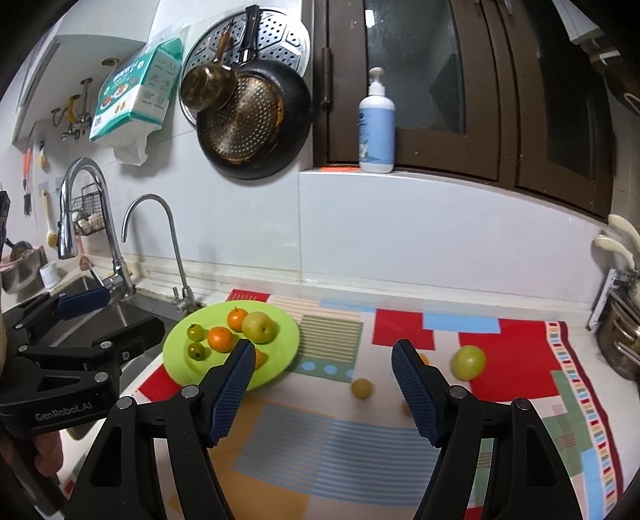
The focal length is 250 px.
The distance between the camera and the point at (376,484) comes out to 173 millimeters.
The distance between the camera and the point at (165,451) comes out to 182 millimeters.
The distance between the camera and the point at (397,68) comes out to 328 millimeters.
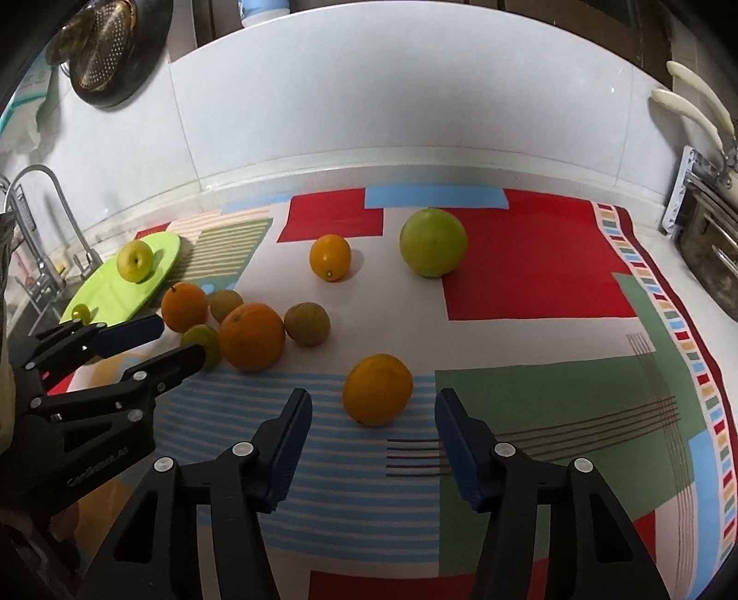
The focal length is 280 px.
The distance between the camera and the point at (476,411) comes out to 136 millimeters.
The distance between the camera and the point at (236,313) comes out to 151 millimeters.
The distance between the camera and the point at (343,299) comes out to 201 millimeters.
